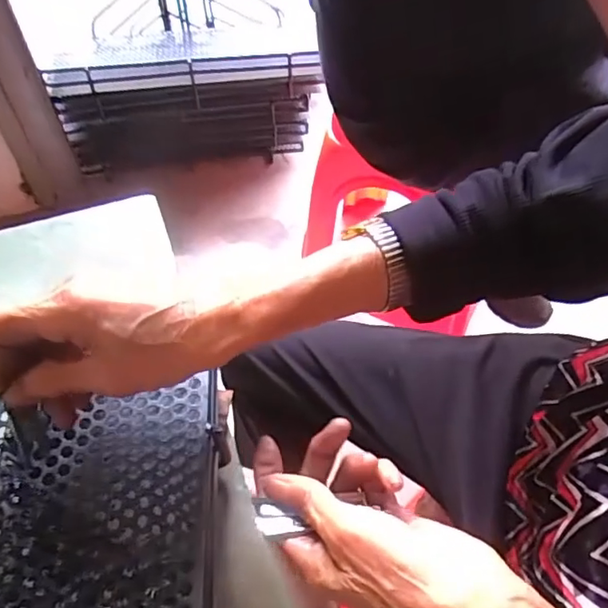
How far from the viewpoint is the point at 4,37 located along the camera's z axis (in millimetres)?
1130

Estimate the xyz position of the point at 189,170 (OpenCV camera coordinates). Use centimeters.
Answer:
(-32.4, -37.7, 159.7)

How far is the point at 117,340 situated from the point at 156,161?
4.427ft

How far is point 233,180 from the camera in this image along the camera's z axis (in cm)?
164.8

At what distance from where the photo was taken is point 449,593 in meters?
0.238

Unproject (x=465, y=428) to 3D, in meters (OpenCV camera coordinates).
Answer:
(0.154, 0.120, 0.521)

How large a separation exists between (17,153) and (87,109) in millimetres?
195

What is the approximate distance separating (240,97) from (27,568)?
123.5 centimetres

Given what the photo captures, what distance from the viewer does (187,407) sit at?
371 mm

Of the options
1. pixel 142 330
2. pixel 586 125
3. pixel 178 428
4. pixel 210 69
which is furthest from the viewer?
pixel 210 69

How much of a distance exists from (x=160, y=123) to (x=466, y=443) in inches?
46.56

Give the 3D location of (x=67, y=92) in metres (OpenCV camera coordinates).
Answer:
(-0.528, -0.471, 1.268)

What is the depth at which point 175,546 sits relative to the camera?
1.070ft

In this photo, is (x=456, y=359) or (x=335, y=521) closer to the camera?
(x=335, y=521)

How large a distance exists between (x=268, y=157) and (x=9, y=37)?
69.7 centimetres

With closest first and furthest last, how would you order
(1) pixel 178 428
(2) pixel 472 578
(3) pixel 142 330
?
(2) pixel 472 578 → (3) pixel 142 330 → (1) pixel 178 428

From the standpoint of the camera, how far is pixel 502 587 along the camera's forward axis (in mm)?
245

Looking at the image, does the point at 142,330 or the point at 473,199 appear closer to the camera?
the point at 142,330

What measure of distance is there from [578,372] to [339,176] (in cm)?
62.0

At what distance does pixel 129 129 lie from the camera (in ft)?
4.612

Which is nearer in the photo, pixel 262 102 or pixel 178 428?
pixel 178 428

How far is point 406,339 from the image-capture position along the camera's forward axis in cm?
55.5

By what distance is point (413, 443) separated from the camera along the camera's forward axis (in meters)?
0.528
